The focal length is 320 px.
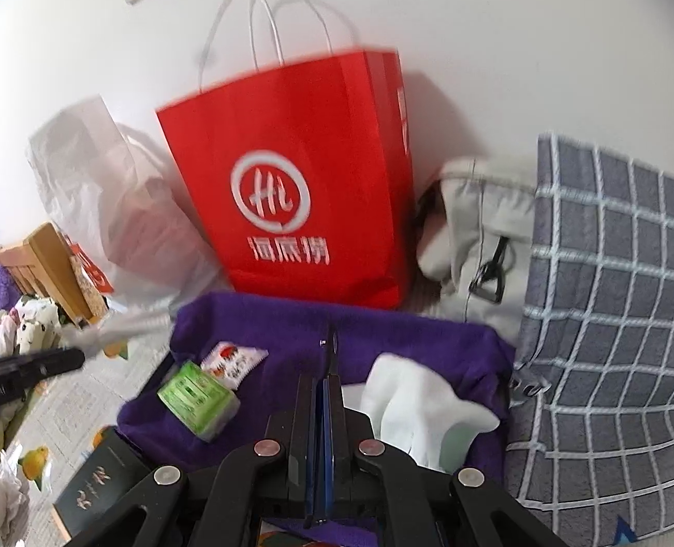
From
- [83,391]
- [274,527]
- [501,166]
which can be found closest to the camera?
[274,527]

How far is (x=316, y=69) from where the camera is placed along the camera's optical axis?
21.2cm

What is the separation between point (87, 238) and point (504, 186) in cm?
44.1

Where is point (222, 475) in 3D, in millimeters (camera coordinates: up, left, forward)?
(-47, 26, 60)

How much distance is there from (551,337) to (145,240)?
429 millimetres

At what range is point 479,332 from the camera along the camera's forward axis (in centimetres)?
27.3

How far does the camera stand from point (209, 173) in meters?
0.301

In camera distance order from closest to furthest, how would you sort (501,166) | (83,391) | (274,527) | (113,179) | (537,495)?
(537,495) < (274,527) < (501,166) < (113,179) < (83,391)

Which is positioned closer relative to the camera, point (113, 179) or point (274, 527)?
point (274, 527)

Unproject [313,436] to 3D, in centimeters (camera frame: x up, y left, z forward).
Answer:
(-4.7, 0.6, 8.3)

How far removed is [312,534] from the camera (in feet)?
0.528

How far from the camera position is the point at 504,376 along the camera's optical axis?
235 mm

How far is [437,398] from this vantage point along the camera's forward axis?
0.595ft

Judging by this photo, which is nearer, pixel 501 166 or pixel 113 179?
pixel 501 166

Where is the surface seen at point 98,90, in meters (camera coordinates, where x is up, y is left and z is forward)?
(0.349, 0.418, 0.384)

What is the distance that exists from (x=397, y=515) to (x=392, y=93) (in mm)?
293

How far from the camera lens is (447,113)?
308 mm

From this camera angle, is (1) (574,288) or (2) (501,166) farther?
(2) (501,166)

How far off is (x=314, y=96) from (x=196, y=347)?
0.293 meters

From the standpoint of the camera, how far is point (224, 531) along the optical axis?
43 millimetres

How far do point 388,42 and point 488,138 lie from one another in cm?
15.2

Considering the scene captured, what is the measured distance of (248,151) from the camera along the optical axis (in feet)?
0.890

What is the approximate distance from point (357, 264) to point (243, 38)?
1.036 ft
